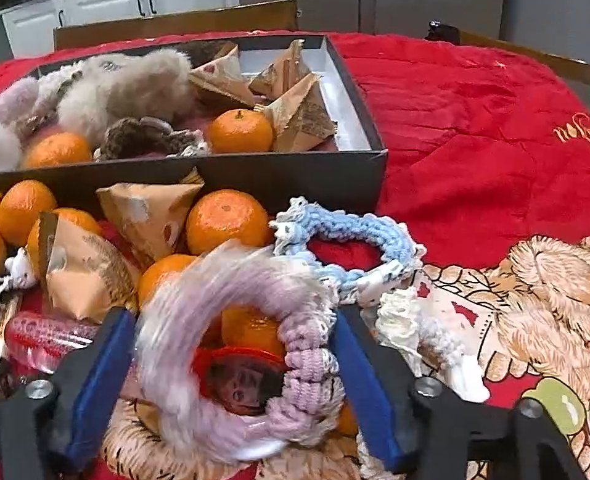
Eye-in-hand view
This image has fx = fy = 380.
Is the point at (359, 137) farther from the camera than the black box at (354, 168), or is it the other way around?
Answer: the point at (359, 137)
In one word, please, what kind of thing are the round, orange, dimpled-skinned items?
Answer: Fruit
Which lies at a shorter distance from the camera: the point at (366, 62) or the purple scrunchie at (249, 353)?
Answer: the purple scrunchie at (249, 353)
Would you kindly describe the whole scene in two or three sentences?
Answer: A table is covered with a red cloth printed with tan, teddy-bear-like figures, and a dark-sided box on it holds orange fruits, folded brown paper packets and fluffy items. More fruits, packets and crocheted-looking rings lie in front of the box, and a gripper with dark blue pads holds a purple and white ring in the foreground. Cabinet fronts and wooden furniture edges are visible in the background.
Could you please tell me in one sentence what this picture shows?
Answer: A gripper is holding a fuzzy purple and white ring-shaped item above a table with a red patterned cloth, where small orange fruits, brown paper packets and a dark-sided box can be seen.
